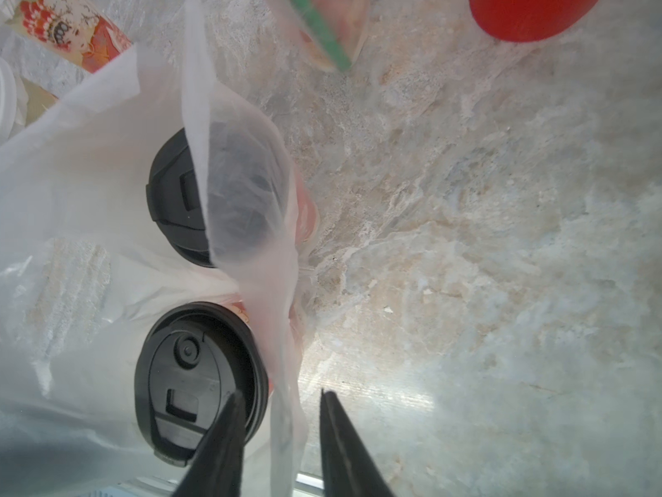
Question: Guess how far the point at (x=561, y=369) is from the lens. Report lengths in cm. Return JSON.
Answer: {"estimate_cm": 28.9}

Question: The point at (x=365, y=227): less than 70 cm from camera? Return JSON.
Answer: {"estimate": true}

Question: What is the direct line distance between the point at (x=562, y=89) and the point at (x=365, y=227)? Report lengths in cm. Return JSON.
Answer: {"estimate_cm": 21.2}

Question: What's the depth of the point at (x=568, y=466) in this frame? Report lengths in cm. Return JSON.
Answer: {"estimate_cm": 28.5}

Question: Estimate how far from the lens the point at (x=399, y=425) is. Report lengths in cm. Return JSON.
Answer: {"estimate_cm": 30.7}

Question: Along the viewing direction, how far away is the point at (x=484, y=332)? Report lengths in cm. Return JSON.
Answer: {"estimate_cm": 29.9}

